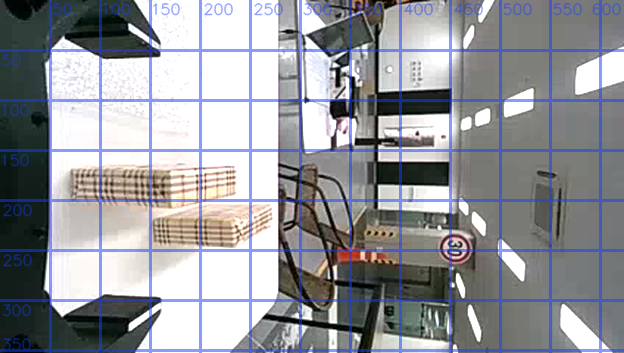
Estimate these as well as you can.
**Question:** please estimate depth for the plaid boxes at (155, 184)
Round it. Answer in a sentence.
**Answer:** Its depth is about 0.25 meters.

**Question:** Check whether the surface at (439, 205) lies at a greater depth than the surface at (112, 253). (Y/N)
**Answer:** Y

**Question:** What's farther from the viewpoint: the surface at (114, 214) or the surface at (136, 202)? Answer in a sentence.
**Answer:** The surface at (114, 214), it's more distant.

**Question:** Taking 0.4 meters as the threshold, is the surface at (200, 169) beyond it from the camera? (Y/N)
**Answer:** N

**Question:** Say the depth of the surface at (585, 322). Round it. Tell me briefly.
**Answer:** Depth: 2.93 meters.

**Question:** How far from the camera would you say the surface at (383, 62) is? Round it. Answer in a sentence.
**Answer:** It's 9.51 meters away.

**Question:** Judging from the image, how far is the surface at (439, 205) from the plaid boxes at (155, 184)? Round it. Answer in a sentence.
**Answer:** I get 10.11 meters.

